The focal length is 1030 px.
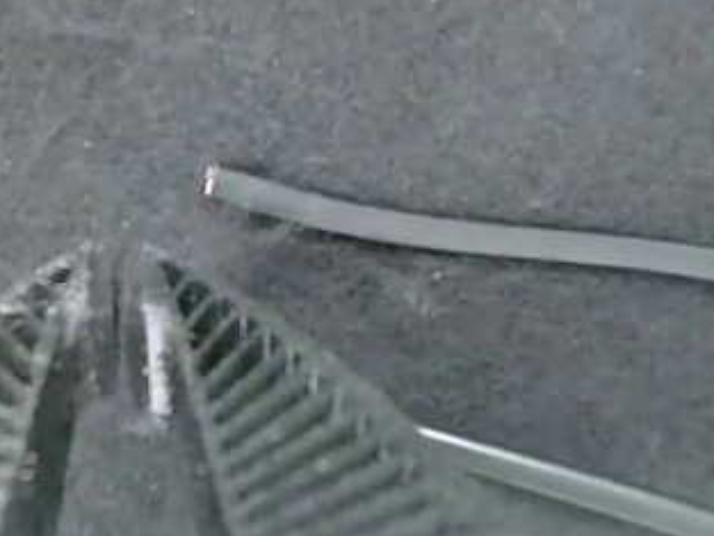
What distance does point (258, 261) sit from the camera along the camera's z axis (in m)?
0.150

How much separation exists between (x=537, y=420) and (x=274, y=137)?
0.186ft

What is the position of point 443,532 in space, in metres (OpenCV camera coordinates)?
(0.007, 0.022, 0.091)

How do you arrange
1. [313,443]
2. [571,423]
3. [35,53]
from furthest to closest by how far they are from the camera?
[571,423] > [35,53] > [313,443]

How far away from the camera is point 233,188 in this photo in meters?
0.147

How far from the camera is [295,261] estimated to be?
151mm

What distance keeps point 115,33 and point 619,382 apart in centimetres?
8.9

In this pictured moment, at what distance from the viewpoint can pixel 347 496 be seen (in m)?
0.093

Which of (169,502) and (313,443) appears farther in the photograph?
(169,502)

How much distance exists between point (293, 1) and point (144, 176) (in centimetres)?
3.3

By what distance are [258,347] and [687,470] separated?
82 millimetres

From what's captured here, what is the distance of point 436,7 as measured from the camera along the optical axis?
0.482 feet

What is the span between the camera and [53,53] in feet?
0.458

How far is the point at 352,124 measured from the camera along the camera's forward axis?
5.84 inches

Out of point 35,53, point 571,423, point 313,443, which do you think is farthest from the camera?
point 571,423

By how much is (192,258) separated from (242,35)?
3.3 centimetres

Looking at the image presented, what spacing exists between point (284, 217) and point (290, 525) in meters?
0.066

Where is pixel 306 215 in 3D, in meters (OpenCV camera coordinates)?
(-0.007, -0.007, 0.149)

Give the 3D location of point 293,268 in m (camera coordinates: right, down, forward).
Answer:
(-0.009, 0.000, 0.151)

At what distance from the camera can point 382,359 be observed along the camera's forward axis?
156 millimetres

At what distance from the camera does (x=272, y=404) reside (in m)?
0.103
